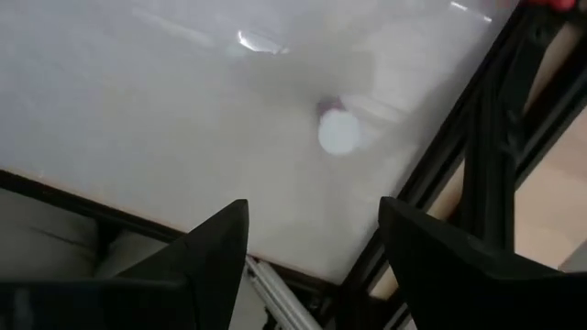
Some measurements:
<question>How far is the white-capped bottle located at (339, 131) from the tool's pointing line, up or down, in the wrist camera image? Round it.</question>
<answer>0.01 m up in the wrist view.</answer>
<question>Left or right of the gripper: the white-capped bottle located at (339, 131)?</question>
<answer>Right!</answer>
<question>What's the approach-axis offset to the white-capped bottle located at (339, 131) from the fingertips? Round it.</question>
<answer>0.08 m more.</answer>
